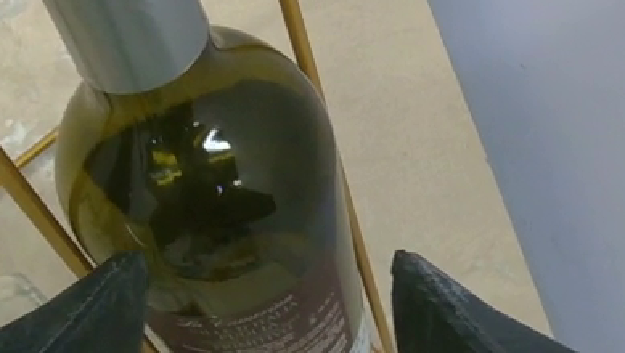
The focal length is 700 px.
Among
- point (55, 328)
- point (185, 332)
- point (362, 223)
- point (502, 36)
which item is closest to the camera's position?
point (55, 328)

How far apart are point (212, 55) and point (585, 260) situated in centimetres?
31.1

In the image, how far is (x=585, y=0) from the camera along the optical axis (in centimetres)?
34.1

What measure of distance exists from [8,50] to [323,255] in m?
0.226

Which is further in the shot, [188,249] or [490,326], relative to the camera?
[188,249]

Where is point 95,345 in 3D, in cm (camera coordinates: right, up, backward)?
(-3.1, -2.4, -9.7)

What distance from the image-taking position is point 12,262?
0.313 meters

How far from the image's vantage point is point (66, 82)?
33.2 centimetres

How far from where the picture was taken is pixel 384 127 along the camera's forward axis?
386 mm

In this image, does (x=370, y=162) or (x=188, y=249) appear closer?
(x=188, y=249)

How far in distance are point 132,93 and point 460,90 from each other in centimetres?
29.4

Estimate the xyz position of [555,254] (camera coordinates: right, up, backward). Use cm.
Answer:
(14.0, -4.5, -41.3)

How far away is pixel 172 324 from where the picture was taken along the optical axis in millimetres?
175

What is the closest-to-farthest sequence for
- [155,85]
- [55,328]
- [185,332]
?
[55,328], [155,85], [185,332]

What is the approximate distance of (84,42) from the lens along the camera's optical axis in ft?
0.428

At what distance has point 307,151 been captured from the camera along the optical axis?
0.519 feet

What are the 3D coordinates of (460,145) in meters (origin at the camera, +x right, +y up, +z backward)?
(0.083, 0.018, -0.400)

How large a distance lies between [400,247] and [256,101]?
0.242m

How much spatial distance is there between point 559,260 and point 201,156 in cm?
31.7

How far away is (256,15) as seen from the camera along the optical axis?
371 mm

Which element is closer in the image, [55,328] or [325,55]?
[55,328]

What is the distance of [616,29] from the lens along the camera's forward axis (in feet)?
1.086

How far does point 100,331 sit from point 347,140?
0.285 meters
